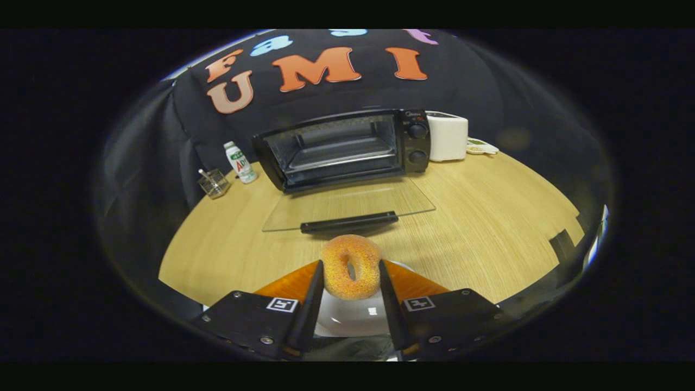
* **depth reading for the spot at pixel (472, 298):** 6.1 cm
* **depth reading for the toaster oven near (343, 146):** 45.2 cm
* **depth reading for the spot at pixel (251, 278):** 22.2 cm
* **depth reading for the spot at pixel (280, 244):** 28.3 cm
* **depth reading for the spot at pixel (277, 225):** 32.4 cm
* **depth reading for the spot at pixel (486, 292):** 14.4 cm
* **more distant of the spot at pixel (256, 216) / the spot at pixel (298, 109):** the spot at pixel (298, 109)
